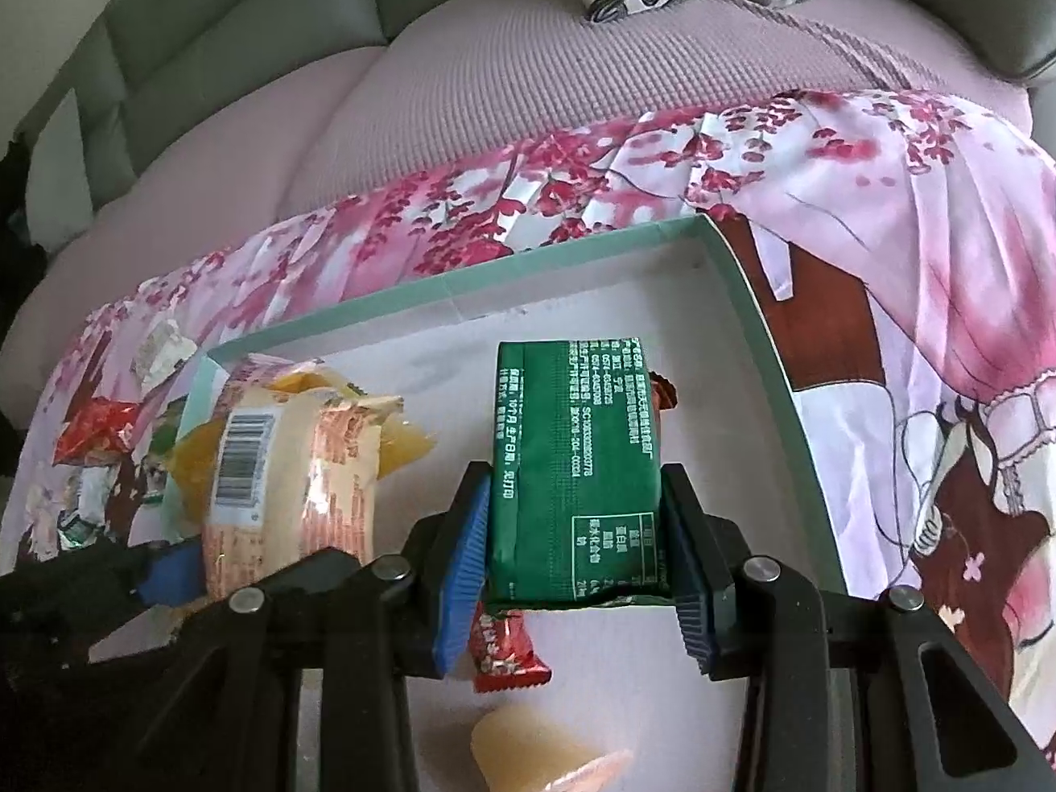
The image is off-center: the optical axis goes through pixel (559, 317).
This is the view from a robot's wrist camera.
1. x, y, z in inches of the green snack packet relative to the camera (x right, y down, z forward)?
(0.0, 1.1, 4.4)
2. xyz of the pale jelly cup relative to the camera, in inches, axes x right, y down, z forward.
(-0.4, 4.4, 3.9)
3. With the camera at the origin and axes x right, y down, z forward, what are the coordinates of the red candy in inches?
(-0.8, 3.9, 5.3)
